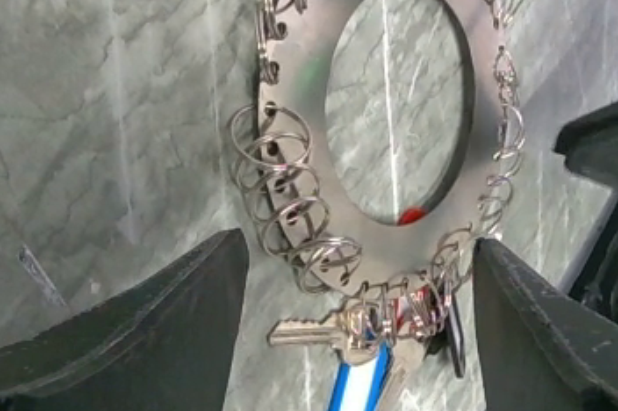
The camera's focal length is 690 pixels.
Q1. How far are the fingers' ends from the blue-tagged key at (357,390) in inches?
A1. 4 inches.

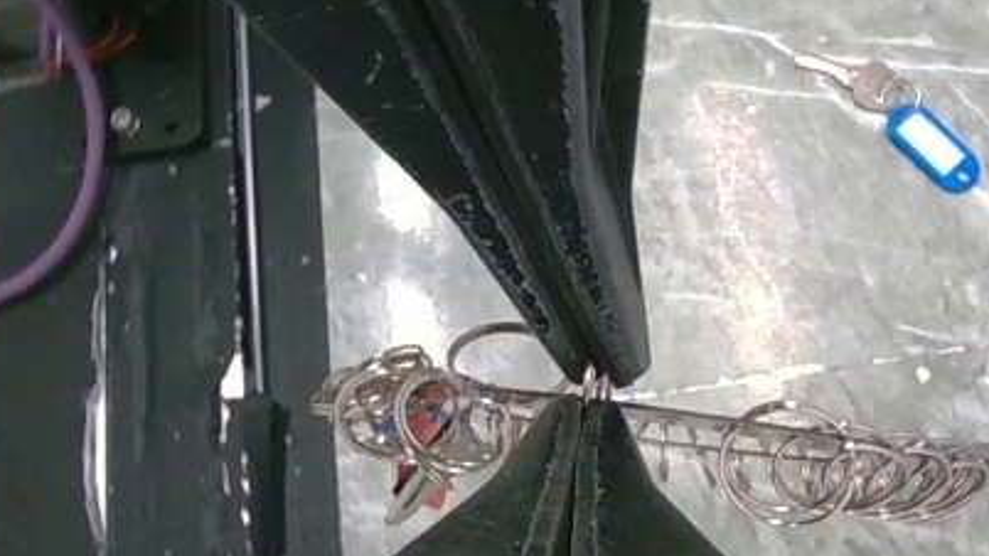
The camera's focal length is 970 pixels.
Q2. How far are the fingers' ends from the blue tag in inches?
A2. 13 inches.

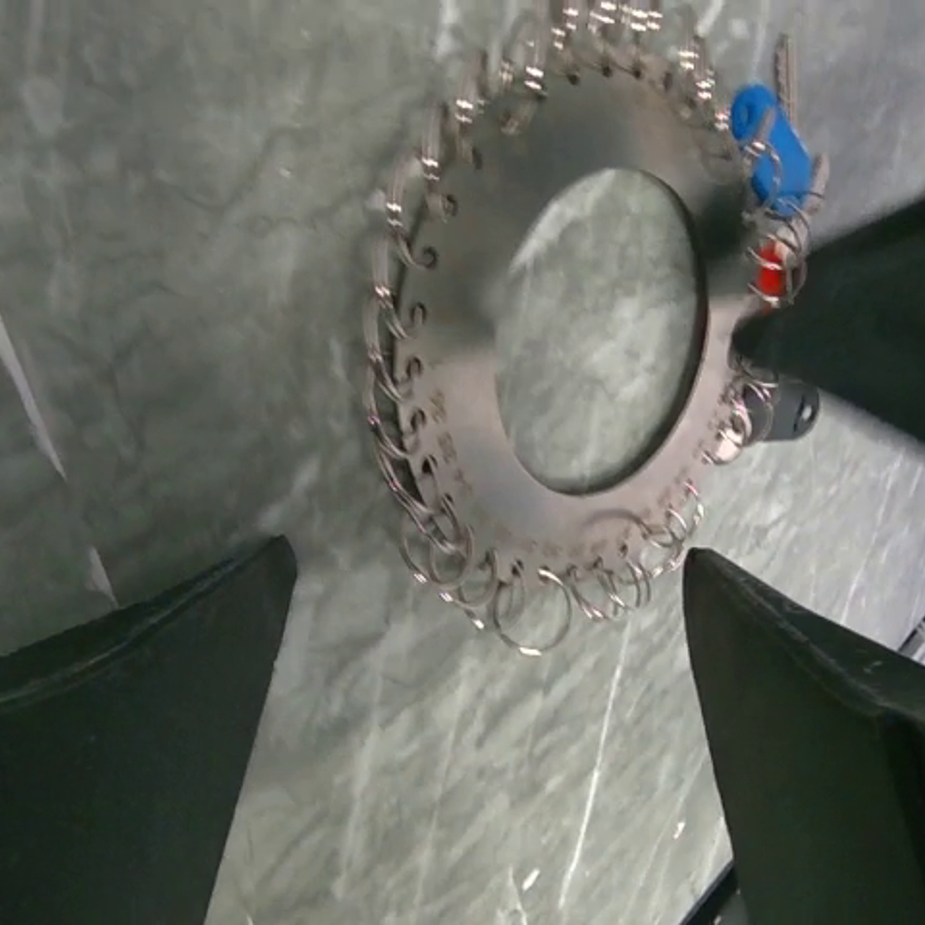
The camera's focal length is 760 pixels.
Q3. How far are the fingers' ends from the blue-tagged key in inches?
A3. 7 inches.

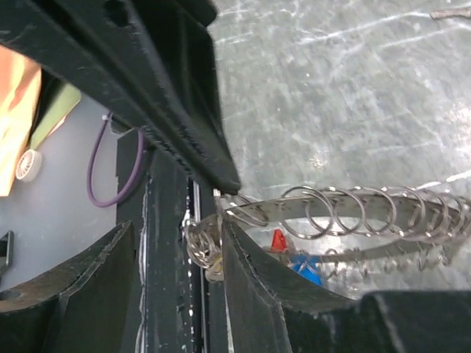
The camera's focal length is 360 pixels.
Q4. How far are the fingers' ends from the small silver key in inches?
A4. 12 inches.

